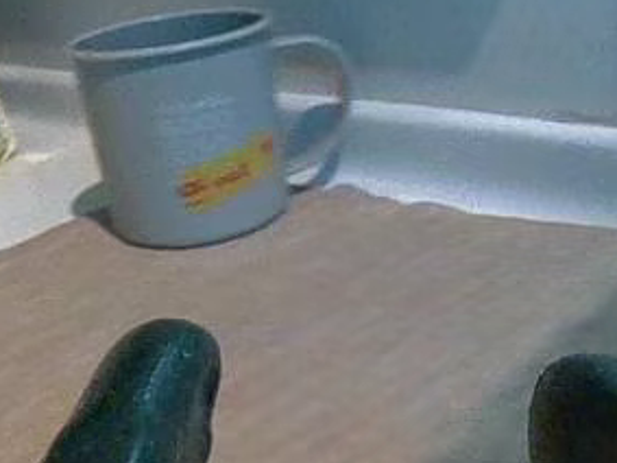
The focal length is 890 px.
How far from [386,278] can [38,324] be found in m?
0.127

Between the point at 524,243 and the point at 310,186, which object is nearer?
the point at 524,243

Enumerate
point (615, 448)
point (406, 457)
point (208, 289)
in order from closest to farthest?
point (615, 448) < point (406, 457) < point (208, 289)

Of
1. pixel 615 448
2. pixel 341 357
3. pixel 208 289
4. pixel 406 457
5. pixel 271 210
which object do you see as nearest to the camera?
pixel 615 448

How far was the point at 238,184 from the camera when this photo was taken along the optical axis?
361mm

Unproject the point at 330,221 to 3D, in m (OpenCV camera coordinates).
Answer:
(0.009, -0.004, 0.374)

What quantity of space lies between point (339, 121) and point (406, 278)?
4.55 inches

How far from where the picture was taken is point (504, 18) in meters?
0.351

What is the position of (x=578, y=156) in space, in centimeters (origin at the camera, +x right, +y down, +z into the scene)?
(10.3, -2.8, 34.0)

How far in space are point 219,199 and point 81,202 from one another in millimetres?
108

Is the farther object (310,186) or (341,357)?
(310,186)

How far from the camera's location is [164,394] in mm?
84

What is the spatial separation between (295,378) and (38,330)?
0.346 feet

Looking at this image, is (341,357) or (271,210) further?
(271,210)

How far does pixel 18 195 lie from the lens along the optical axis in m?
0.461

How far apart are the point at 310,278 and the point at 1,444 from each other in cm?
12.5

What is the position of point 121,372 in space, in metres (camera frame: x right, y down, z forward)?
(-0.019, 0.014, 0.089)

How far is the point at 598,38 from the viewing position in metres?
0.329

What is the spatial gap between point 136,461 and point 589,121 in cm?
30.3

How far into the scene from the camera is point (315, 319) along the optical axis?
298mm

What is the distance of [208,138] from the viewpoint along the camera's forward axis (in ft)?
1.144

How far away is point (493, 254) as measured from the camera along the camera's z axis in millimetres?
328

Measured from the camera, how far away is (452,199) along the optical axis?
37.3 centimetres
